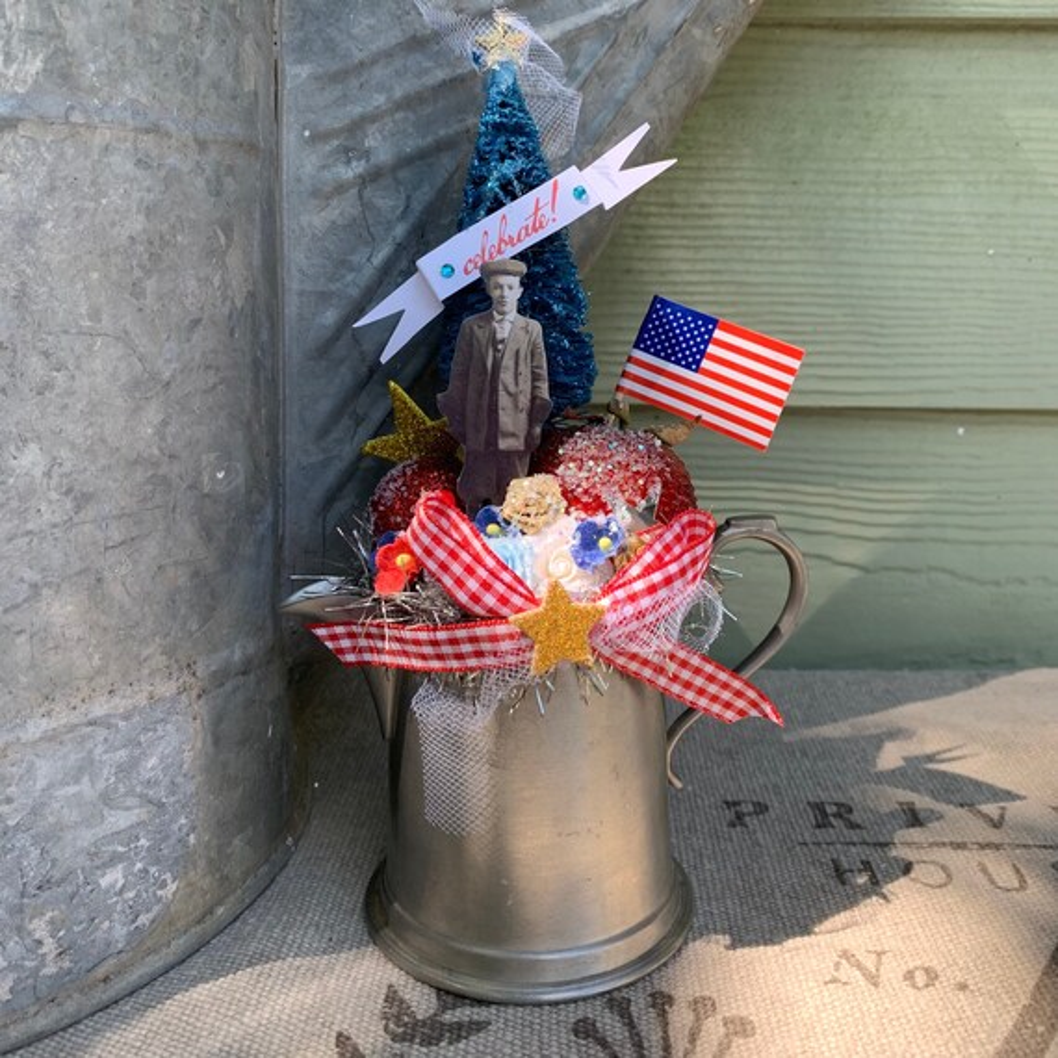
camera to the gingham bow longer than camera to point (x=748, y=849)?

No.

distance camera the pewter creamer pitcher
Round it.

About 44 cm.

How far does the camera sit from the red glittered ball ornament @ (x=615, y=470)? Round it.

About 46 cm.

What's the z-distance of the gold glitter star @ (x=559, y=628) from the camera? Round it.

About 42 cm.

Distance from the gold glitter star @ (x=559, y=628) to the pewter creamer pitcher @ (x=550, y=836)? Round it.

About 6 cm.

For my depth test, please say which of point (x=28, y=56) and point (x=897, y=262) is the farther object.

Point (x=897, y=262).

distance from the red glittered ball ornament @ (x=615, y=470) to the gingham bow @ (x=515, y=594)? Round it.

About 5 cm.

How long would a straight line from point (x=897, y=262) to point (x=979, y=593) be? Round it.

About 13 cm.

